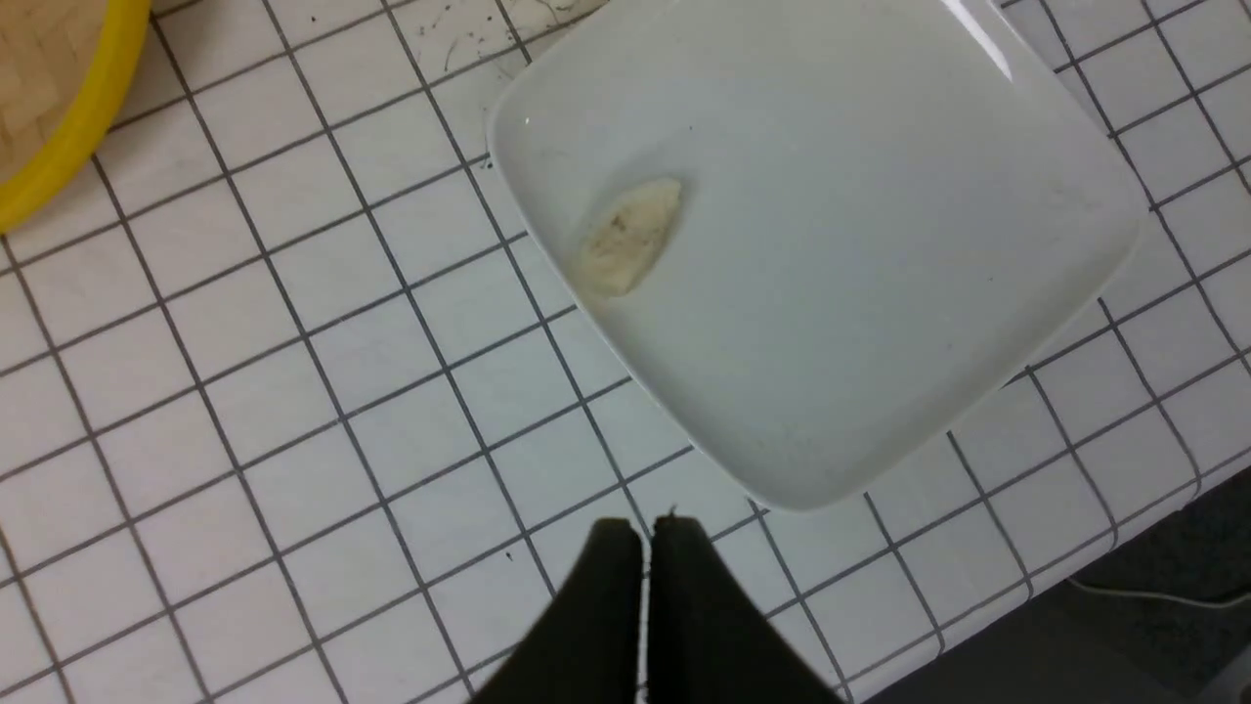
**Question:** width check, the beige dumpling located at (623, 247) vs 1.2 centimeters: is it wider
Return a boolean.
**Answer:** True

**Question:** Distance of the plate located at (914, 213) relative to the beige dumpling located at (623, 247)? Use cm.
**Answer:** 14.1 centimeters or so.

**Question:** Guess the length of the beige dumpling located at (623, 247). Use cm.
**Answer:** It's about 5.7 centimeters long.

